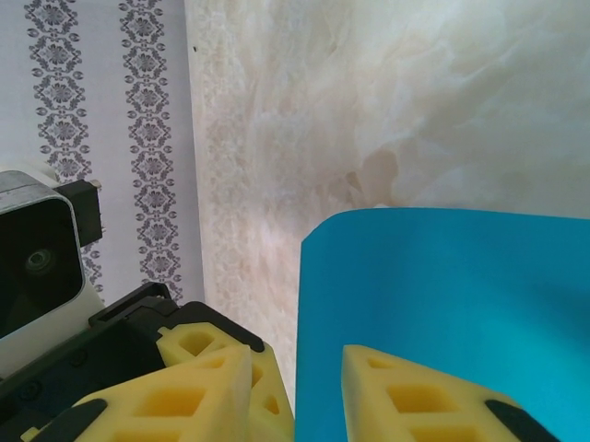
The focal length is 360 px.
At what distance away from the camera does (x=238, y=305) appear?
41.6 centimetres

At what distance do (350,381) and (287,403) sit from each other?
45 millimetres

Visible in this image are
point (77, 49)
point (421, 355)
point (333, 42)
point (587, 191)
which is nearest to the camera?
point (587, 191)

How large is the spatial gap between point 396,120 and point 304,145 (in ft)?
0.289

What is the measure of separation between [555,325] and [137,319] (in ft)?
0.435

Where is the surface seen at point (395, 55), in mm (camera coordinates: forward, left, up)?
(144, -40, 68)

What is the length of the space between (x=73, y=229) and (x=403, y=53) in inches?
5.17

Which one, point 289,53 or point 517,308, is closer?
point 517,308

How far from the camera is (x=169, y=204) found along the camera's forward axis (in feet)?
2.146

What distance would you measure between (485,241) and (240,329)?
3.54 inches

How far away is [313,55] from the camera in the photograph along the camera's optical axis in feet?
0.679

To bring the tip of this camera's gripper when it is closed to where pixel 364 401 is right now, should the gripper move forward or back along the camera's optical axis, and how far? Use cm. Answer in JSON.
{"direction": "back", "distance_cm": 2.7}

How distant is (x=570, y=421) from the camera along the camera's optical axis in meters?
0.093

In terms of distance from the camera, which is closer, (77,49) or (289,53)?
(289,53)

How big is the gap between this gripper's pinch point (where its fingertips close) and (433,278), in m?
0.066

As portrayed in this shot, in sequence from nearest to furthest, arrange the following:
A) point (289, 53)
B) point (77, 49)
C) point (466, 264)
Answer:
point (466, 264)
point (289, 53)
point (77, 49)

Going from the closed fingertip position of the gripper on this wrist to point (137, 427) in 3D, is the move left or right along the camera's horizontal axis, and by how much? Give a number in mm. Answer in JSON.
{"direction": "left", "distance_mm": 26}

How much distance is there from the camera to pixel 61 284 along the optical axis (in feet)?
0.357

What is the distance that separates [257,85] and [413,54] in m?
0.188

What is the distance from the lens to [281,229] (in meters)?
0.274

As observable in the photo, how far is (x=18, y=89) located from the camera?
562 mm

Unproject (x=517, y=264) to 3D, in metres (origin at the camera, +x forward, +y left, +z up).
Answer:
(0.103, -0.064, -0.011)

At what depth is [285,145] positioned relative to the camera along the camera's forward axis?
0.839ft

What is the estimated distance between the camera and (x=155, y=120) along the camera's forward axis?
0.634m

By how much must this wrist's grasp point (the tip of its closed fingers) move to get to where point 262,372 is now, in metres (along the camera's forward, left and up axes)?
(0.028, 0.012, -0.014)

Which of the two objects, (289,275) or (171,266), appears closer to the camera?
(289,275)

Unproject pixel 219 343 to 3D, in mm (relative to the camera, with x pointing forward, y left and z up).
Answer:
(126, 26, -42)
